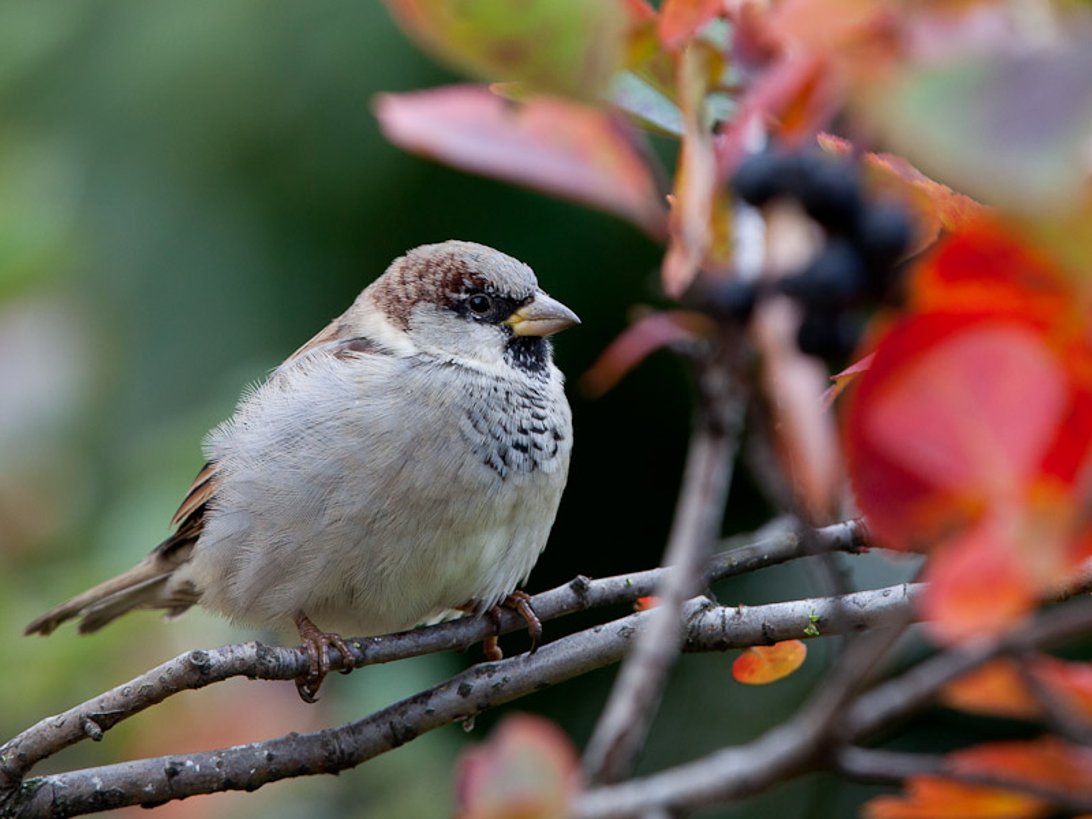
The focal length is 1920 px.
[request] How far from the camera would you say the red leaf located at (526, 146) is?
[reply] Roughly 15.7 in.
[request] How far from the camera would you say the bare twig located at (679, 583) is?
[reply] Roughly 15.5 in.
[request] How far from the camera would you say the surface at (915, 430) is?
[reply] Roughly 15.3 in.
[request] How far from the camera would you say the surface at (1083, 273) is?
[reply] Roughly 14.8 in.
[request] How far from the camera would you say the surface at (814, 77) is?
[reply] Roughly 15.8 in.
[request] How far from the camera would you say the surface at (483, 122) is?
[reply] Roughly 15.8 in.
